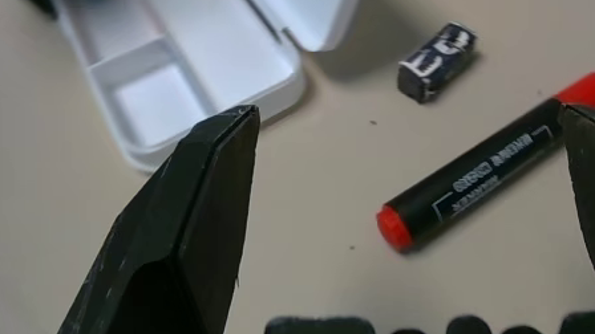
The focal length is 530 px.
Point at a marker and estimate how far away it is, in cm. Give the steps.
Pixel: (434, 203)
Endpoints: (485, 139), (509, 175)
Span in pixels = sqrt((509 - 485)^2 + (175 - 139)^2) = 43 px
True span ≈ 1.7 cm
Depth = focal length * true span / span in pixels = 530 * 1.7 / 43 = 21.0 cm
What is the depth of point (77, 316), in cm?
6.9
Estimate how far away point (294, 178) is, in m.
0.222
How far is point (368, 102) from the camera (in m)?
0.246
